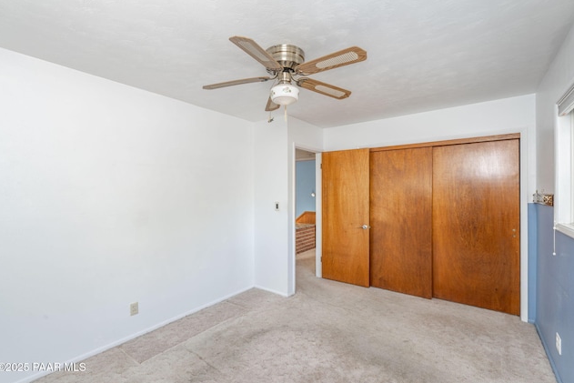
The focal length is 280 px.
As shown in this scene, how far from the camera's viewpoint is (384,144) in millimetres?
3720

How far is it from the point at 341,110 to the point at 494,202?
1.98 meters

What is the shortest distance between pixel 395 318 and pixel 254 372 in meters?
1.61

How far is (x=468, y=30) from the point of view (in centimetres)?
166

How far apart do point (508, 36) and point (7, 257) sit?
3628 millimetres

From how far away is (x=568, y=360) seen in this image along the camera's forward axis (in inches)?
67.7

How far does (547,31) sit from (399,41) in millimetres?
855

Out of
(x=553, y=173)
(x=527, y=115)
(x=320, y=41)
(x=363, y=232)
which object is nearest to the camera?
(x=320, y=41)

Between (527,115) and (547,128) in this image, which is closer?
(547,128)

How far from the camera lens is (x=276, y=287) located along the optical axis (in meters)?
3.63

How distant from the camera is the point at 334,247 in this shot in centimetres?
412

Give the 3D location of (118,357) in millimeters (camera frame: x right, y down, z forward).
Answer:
(-1386, 1365, 2272)

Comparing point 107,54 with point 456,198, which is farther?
point 456,198

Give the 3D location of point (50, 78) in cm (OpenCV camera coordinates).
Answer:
(-179, -85, 208)

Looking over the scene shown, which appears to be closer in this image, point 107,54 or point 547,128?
point 107,54

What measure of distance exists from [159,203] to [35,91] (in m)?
1.28

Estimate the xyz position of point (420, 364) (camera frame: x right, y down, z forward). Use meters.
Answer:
(1.04, 1.35, 2.16)

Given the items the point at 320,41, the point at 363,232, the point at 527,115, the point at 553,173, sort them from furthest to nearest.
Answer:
1. the point at 363,232
2. the point at 527,115
3. the point at 553,173
4. the point at 320,41

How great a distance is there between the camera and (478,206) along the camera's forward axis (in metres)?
3.14

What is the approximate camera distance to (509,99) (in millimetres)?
2881

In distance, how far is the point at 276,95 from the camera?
167 centimetres

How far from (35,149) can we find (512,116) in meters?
4.32

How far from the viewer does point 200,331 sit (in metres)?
2.68
